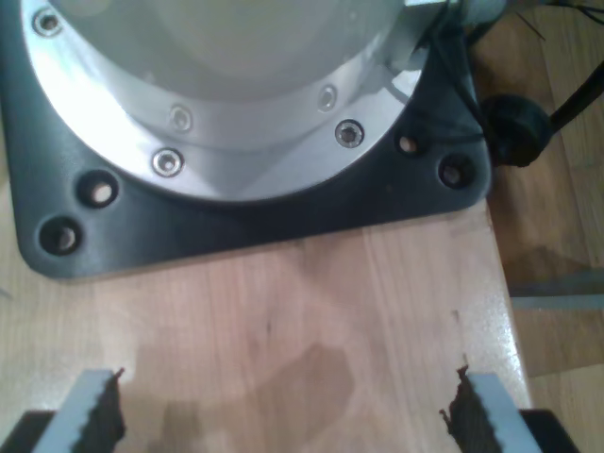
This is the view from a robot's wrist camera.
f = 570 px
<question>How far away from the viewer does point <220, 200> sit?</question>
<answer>0.160 metres.</answer>
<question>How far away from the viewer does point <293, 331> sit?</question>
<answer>0.179 metres.</answer>
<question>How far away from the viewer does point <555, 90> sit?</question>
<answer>1.032 metres.</answer>
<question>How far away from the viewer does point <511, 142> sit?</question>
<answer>0.188 metres.</answer>
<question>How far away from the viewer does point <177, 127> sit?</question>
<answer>0.121 metres.</answer>
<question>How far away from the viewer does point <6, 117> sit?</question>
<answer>0.171 metres.</answer>
